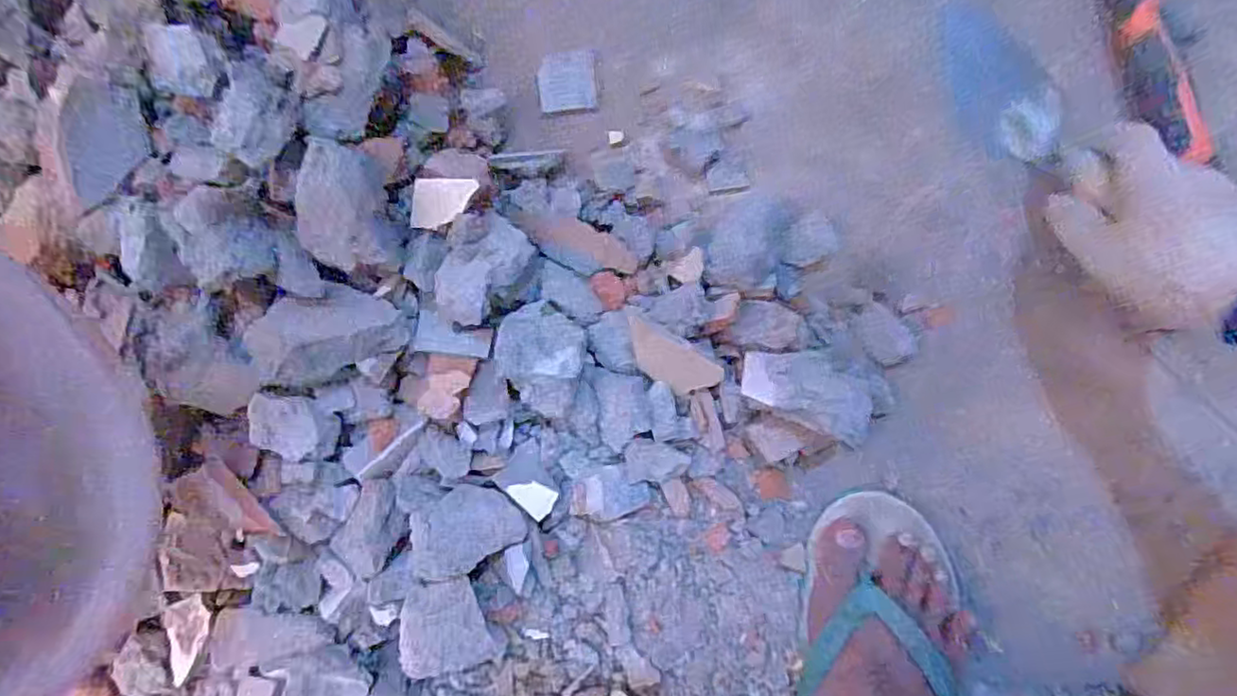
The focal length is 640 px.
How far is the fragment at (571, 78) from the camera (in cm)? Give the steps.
Opposite edges: (566, 51), (566, 113)
True span ≈ 4.8 cm
Apparent span = 113 - 51 = 62 px
Depth = focal length * true span / apparent span = 640 * 4.8 / 62 = 49.5 cm
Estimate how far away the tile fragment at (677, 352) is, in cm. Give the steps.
Opposite edges: (625, 316), (724, 376)
True span ≈ 8.3 cm
Apparent span = sqrt((724 - 625)^2 + (376 - 316)^2) = 116 px
Depth = focal length * true span / apparent span = 640 * 8.3 / 116 = 45.8 cm
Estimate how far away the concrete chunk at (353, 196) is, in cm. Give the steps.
Opposite edges: (346, 145), (346, 272)
True span ≈ 8.0 cm
Apparent span = 272 - 145 = 127 px
Depth = focal length * true span / apparent span = 640 * 8.0 / 127 = 40.3 cm
